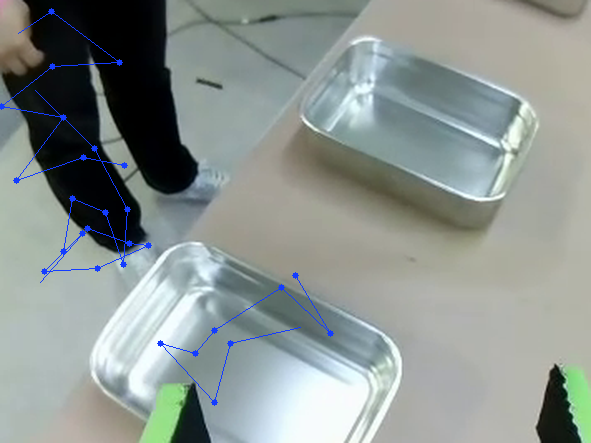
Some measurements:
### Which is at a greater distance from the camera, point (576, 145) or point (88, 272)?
Point (88, 272)

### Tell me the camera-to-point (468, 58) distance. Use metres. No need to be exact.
0.60 m

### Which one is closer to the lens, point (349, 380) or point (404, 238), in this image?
Point (349, 380)

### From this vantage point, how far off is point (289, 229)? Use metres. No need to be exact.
0.50 m

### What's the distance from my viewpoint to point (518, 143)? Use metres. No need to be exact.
0.52 m

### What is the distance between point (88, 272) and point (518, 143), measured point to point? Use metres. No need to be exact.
1.18 m

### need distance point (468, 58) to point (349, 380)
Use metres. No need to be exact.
0.37 m

